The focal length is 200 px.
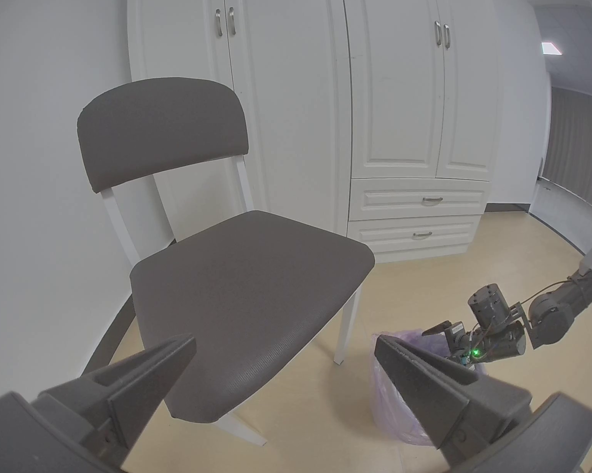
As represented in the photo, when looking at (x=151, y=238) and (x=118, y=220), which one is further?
(x=151, y=238)

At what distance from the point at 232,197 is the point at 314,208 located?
32.8cm

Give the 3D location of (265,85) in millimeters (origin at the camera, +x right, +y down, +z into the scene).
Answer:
(-96, -504, 564)

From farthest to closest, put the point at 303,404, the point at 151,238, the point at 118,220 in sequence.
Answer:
the point at 151,238
the point at 303,404
the point at 118,220

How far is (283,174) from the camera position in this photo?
730mm

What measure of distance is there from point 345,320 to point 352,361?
0.767ft

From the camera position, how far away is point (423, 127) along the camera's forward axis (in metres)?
0.65

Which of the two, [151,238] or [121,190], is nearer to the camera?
[121,190]

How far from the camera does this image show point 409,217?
2.763ft

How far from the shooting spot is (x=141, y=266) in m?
0.34

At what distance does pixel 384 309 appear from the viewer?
740 millimetres

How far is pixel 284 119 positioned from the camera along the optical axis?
2.057 feet

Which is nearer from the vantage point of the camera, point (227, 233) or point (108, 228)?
point (227, 233)

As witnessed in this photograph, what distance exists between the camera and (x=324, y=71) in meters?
0.55

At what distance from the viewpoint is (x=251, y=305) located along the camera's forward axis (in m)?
0.26

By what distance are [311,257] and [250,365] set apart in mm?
201

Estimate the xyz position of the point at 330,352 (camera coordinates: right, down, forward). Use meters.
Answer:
(0.118, 0.384, 0.599)

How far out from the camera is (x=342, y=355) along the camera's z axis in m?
0.53

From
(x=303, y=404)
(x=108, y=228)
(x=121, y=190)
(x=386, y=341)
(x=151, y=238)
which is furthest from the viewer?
(x=151, y=238)

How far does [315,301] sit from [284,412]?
0.44m

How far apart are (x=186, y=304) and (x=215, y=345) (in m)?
0.09

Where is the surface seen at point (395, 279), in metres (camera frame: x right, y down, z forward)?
(0.470, 0.200, 0.880)

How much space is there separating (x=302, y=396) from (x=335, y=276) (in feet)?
1.44
